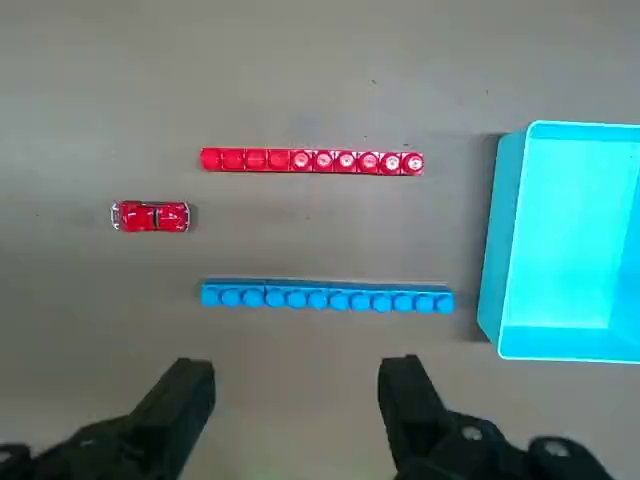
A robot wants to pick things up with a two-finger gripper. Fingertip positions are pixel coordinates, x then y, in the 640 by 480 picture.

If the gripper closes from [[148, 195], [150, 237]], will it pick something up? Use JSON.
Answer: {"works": true}

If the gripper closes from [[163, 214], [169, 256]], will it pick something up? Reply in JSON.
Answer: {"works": false, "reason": "finger_hits_object"}

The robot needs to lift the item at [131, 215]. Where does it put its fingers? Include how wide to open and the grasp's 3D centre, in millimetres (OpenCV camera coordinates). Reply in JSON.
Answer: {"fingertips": [[150, 196], [152, 235]], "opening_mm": 59, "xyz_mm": [-259, -42, 583]}

